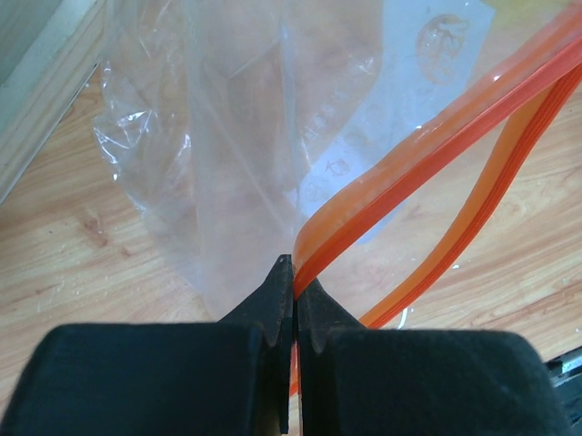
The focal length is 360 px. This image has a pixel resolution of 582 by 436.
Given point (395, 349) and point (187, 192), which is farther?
point (187, 192)

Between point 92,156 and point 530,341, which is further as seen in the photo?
point 530,341

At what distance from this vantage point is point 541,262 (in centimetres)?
36.2

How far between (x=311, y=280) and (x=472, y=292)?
0.983 feet

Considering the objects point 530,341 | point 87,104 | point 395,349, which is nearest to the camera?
point 395,349

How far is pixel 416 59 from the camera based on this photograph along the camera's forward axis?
1.042 feet

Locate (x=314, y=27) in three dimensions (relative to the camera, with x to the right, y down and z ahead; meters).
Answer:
(0.015, -0.168, 0.305)

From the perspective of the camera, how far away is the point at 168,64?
0.292m

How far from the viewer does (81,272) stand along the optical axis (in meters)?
0.295

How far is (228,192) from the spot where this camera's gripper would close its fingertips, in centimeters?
17.3

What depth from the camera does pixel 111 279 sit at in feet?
0.983

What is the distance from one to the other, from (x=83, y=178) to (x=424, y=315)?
33.2cm

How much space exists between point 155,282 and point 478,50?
36.0 centimetres

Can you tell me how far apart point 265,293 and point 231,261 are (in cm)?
21.6

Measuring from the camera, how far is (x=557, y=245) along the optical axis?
1.192ft

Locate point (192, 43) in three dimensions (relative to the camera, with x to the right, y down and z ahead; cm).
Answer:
(-8.7, -14.8, 29.2)

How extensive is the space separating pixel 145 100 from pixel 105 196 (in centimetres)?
8.7

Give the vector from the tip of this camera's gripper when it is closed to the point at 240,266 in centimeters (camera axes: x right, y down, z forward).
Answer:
(-4.9, 2.1, 16.4)

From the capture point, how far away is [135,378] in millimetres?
32

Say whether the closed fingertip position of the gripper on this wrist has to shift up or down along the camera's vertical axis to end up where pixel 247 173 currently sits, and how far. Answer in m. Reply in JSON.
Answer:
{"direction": "up", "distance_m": 0.060}

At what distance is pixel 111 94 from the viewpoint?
287 millimetres

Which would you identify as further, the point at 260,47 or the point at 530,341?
the point at 530,341

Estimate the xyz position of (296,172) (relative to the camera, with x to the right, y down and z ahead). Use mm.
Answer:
(-1, -43, 309)

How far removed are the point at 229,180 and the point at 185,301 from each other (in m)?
0.113

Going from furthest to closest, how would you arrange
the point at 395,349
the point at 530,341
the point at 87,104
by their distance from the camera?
the point at 530,341 → the point at 87,104 → the point at 395,349

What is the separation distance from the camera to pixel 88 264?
0.970ft

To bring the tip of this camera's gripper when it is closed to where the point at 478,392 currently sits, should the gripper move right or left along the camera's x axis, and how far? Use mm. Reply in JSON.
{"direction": "right", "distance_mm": 17}
